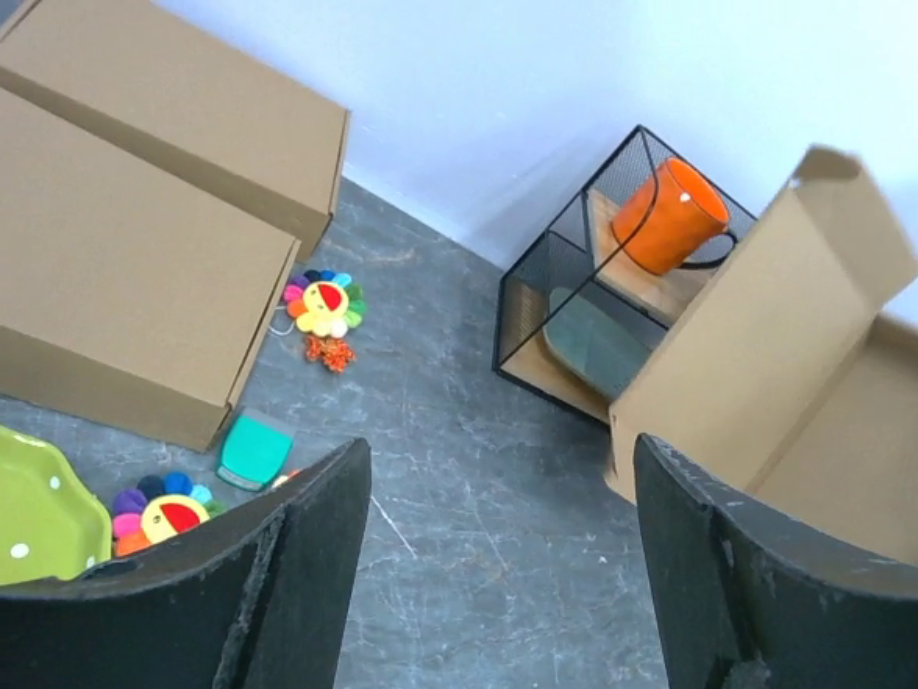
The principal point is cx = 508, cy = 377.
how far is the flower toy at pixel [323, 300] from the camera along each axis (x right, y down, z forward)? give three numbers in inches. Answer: [-6.5, -2.7, 21.4]
